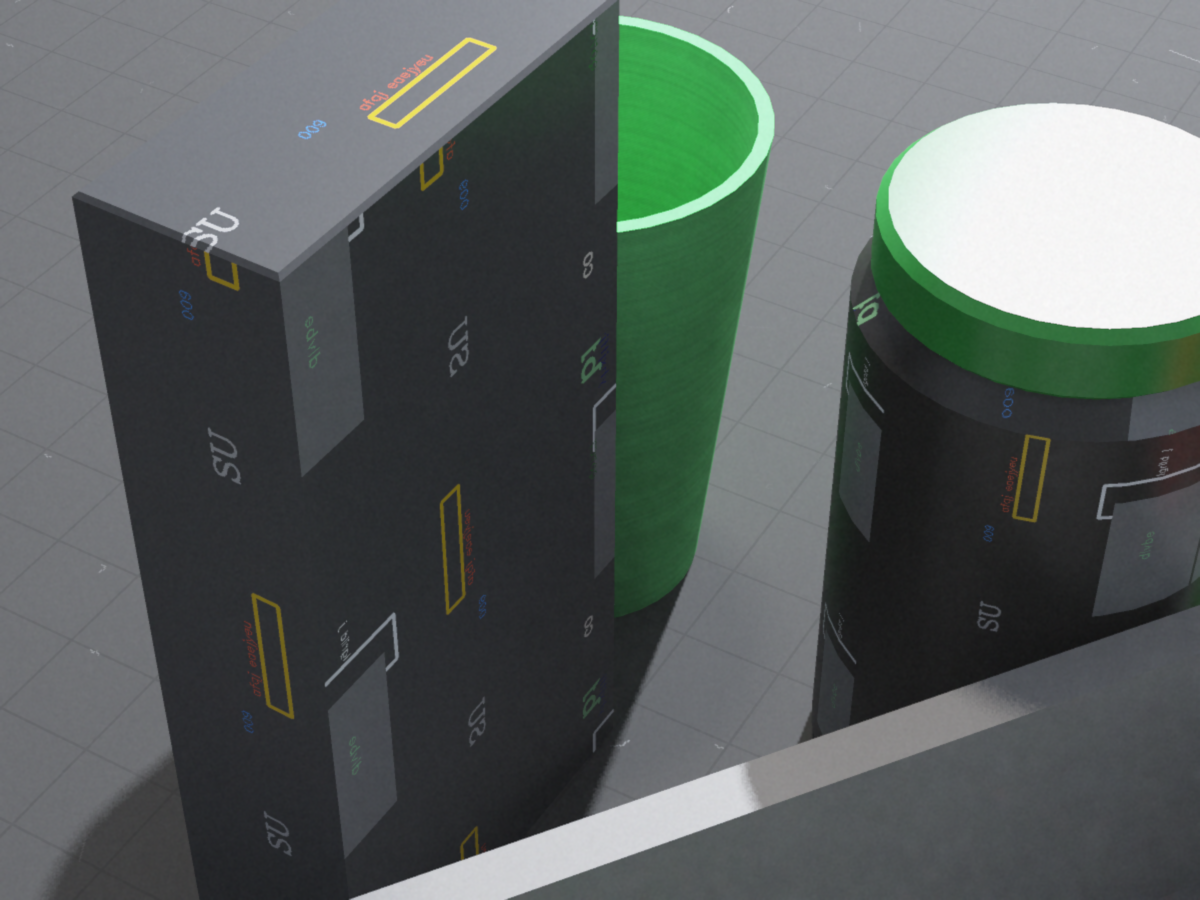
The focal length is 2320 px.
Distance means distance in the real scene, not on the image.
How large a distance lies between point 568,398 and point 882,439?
0.056 metres

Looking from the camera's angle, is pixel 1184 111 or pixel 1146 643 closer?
pixel 1146 643

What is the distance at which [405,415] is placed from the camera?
36.1 centimetres

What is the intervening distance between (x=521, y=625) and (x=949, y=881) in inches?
3.56

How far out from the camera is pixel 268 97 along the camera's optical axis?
35.0 centimetres

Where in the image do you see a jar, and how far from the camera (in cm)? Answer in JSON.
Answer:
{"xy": [1014, 406], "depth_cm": 38.4}

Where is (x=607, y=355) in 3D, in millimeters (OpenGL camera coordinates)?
(1, 17, -419)

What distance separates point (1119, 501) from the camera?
0.391 metres

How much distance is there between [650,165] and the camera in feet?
1.644

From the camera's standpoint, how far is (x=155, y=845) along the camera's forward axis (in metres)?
0.467

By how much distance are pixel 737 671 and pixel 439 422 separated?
15.2 centimetres

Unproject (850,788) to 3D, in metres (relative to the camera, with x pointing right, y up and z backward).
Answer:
(0.042, -0.056, -0.386)

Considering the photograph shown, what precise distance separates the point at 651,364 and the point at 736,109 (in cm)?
5.7

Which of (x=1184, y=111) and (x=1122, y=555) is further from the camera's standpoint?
(x=1184, y=111)

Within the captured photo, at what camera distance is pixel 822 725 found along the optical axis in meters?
0.472

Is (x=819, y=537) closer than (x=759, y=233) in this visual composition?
Yes

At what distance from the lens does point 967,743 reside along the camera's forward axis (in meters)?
0.392

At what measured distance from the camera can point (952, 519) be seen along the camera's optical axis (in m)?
0.402
